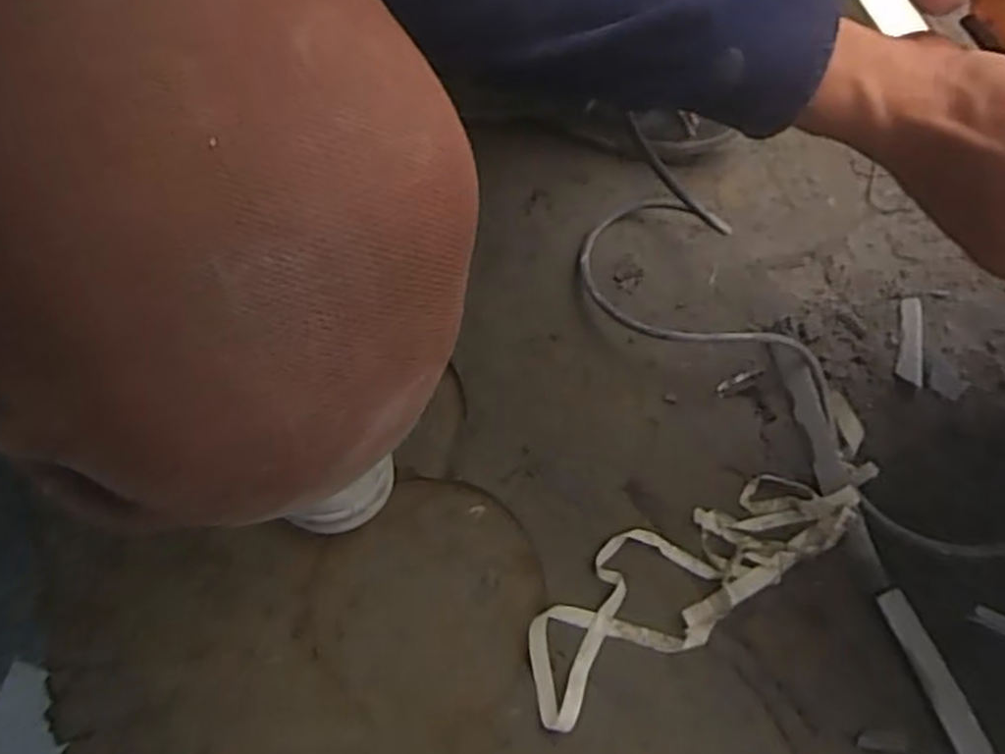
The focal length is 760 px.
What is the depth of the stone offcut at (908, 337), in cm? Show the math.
Edges: (910, 296), (909, 383)
Real size ≈ 6.8 cm
Apparent size = sqrt((910 - 909)^2 + (383 - 296)^2) = 87 px
Depth = focal length * real size / apparent size = 760 * 6.8 / 87 = 59.4 cm
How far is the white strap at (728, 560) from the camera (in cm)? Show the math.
Edges: (533, 679), (870, 462)
Real size ≈ 28.5 cm
Apparent size = sqrt((870 - 533)^2 + (679 - 462)^2) = 401 px
Depth = focal length * real size / apparent size = 760 * 28.5 / 401 = 54.0 cm
